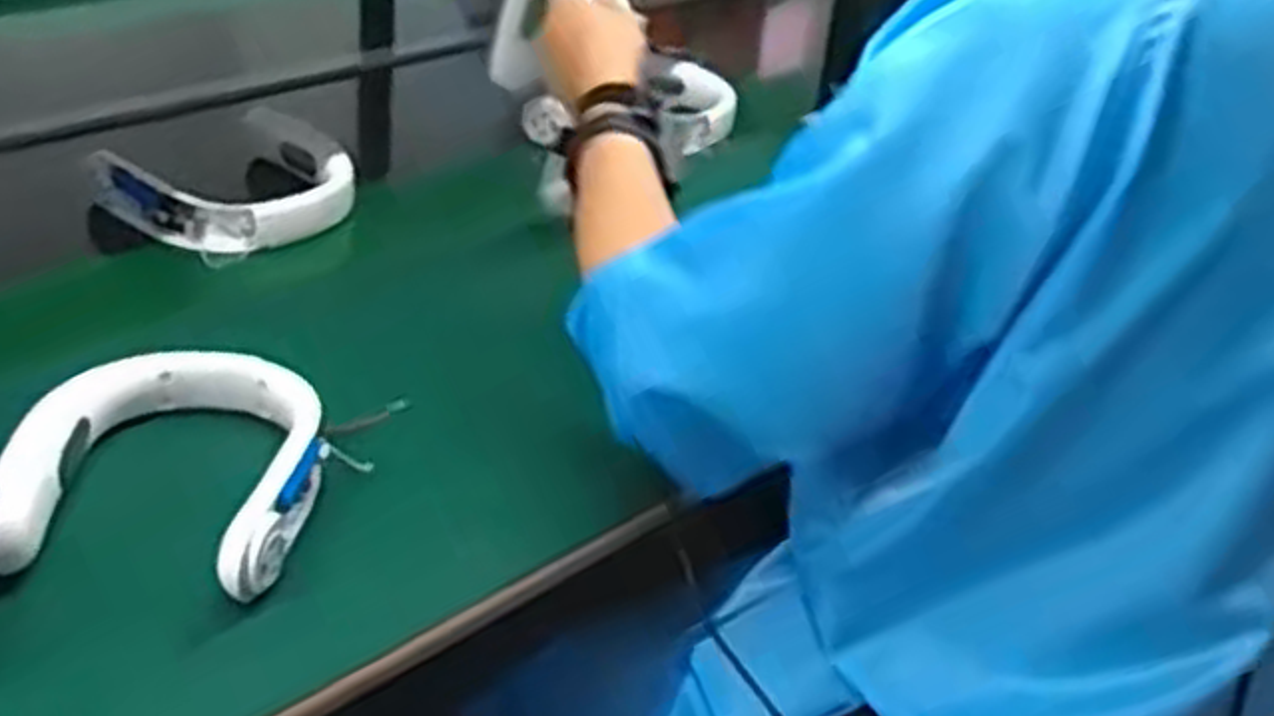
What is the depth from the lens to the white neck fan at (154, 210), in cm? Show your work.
Edge pixels: (89, 230), (353, 159)
Actual size parallel to the image plane ≈ 25.4 cm
Size in pixels = √((353 − 89)² + (230 − 159)²) = 273 px
Focal length ≈ 1310 px
Depth = focal length × actual size ÷ size in pixels = 1310 × 25.4 ÷ 273 = 121.9 cm
